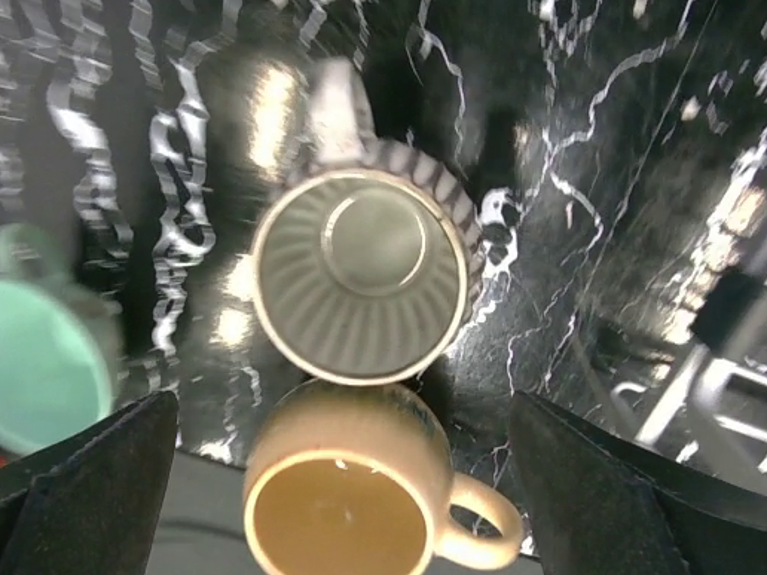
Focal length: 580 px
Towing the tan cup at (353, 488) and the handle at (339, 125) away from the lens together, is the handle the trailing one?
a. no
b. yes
b.
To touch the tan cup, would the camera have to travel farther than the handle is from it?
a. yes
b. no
a.
